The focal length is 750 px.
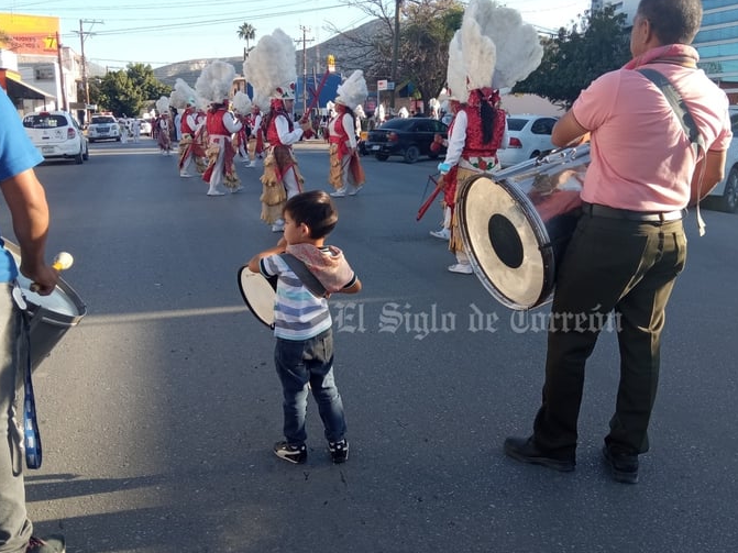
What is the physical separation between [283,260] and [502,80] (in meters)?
5.26

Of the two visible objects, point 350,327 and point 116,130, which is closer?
point 350,327

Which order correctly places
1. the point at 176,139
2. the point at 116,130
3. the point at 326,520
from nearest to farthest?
1. the point at 326,520
2. the point at 176,139
3. the point at 116,130

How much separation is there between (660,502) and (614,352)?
1923mm

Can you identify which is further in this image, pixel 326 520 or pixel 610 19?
pixel 610 19

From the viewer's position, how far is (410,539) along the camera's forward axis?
9.39 ft

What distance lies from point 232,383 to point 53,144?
2099cm

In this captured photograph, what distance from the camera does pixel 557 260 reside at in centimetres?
316

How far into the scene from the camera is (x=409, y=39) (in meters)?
39.4

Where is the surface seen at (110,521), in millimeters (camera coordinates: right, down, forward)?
(-1020, 969, 3049)

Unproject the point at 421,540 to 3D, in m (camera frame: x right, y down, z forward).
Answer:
(0.20, 1.00, 2.85)

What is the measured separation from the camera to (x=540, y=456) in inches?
133

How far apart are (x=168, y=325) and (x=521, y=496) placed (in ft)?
11.0

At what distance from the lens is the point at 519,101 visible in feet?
142

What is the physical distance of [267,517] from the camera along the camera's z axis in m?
3.05

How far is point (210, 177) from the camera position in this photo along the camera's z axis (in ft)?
47.3

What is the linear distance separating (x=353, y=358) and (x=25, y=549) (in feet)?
8.21

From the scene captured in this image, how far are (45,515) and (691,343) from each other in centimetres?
403

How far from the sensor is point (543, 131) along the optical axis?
1877 centimetres

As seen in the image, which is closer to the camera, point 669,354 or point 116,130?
point 669,354

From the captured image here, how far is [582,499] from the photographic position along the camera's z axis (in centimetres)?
312

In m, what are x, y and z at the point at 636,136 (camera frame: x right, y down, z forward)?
(1.05, -0.55, 2.86)

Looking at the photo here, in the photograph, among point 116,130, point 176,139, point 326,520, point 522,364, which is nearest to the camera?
point 326,520
